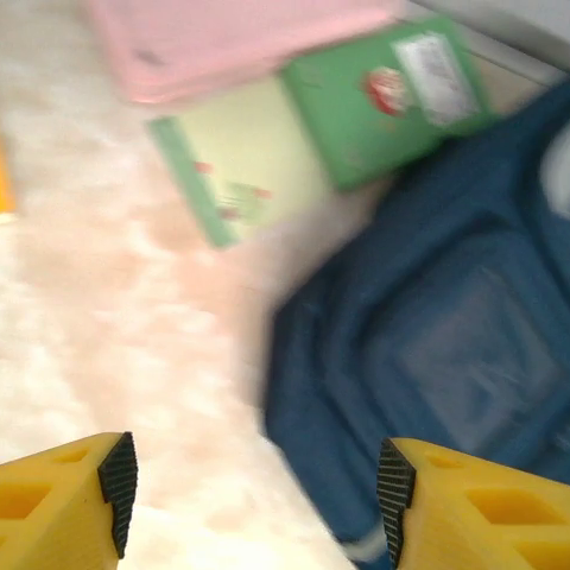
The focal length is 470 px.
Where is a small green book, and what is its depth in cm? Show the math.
Location: (379, 97)
Endpoints: (363, 38), (419, 157)
Size in pixels = sqrt((419 - 363)^2 + (157 - 38)^2) = 132 px
Actual size ≈ 9.1 cm
Distance from the camera = focal length * actual size / size in pixels = 470 * 9.1 / 132 = 32.4 cm
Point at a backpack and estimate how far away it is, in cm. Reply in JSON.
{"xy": [464, 329], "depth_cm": 24.9}
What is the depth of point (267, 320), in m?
0.295
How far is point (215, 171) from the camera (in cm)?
29.5
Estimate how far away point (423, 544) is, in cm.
7.3
